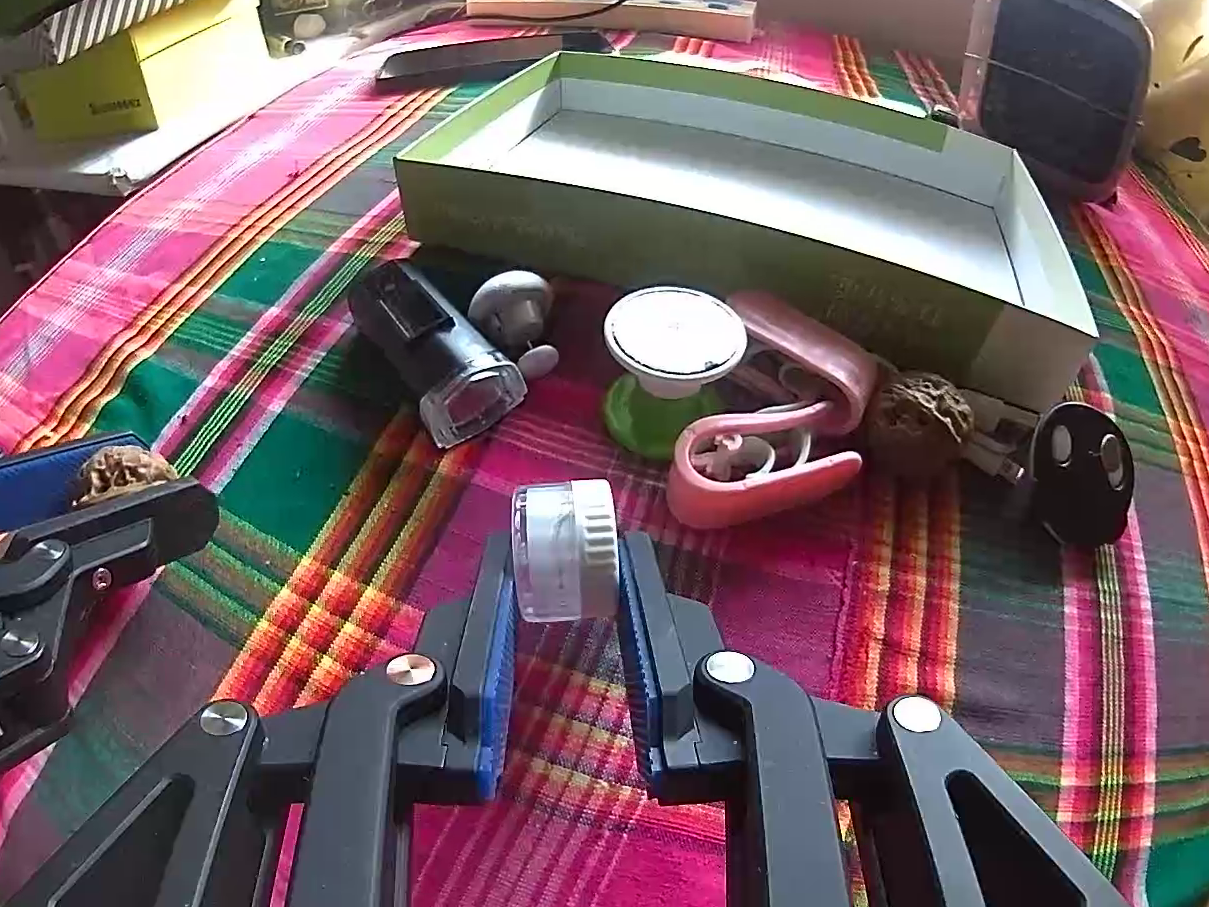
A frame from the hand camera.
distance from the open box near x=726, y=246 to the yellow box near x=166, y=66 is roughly 46.7cm
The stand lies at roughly 14.0cm from the camera.
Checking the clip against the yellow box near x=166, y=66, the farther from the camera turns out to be the yellow box.
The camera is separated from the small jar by 10.4cm.
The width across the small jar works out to 1.9cm.
